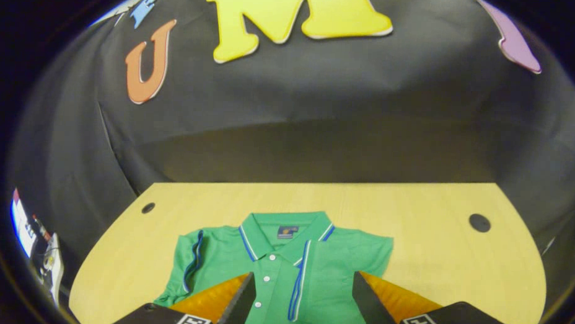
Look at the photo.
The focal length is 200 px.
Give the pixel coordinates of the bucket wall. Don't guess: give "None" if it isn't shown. None
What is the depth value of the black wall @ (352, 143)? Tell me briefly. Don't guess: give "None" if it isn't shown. Roughly 36.2 centimeters from the viewpoint.
